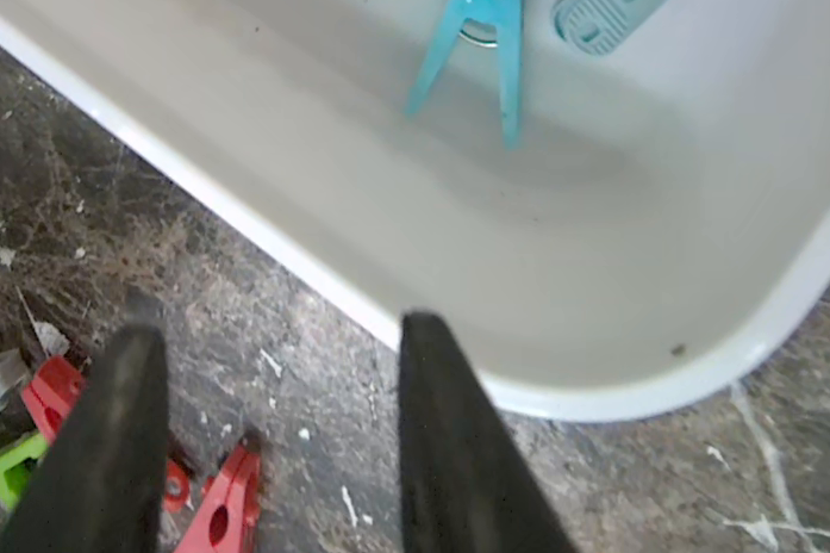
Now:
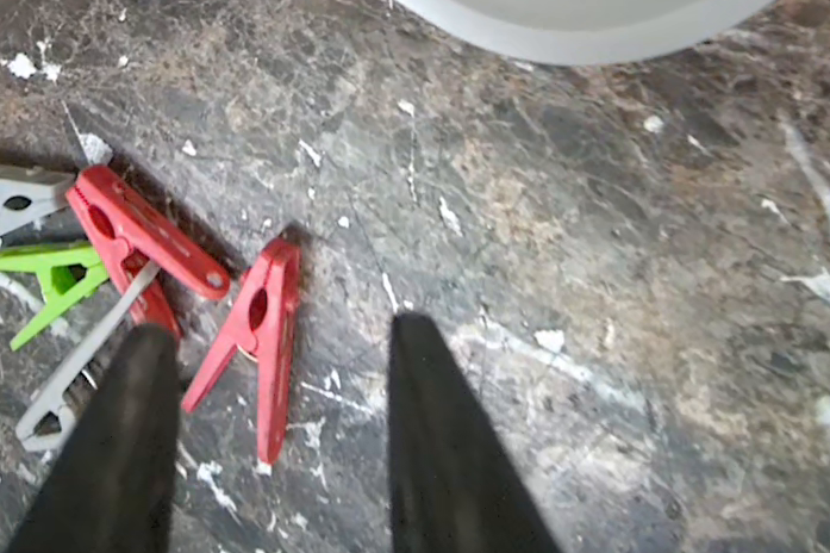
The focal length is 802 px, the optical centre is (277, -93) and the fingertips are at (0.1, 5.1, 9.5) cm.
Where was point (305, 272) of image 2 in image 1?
[265, 479]
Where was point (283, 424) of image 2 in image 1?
out of view
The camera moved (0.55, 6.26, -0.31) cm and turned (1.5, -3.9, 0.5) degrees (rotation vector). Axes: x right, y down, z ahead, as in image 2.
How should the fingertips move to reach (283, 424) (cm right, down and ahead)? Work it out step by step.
Same point in image 1: out of view, so can't triangulate
Depth by eye: about 22.9 cm
Right of the camera: about 0.2 cm
Down from the camera: about 13.8 cm
Offset = (right, down, depth) - fingertips = (0.2, 13.8, 22.9) - (0.1, 5.1, 9.5) = (0.1, 8.7, 13.4) cm
Between the fingers? no
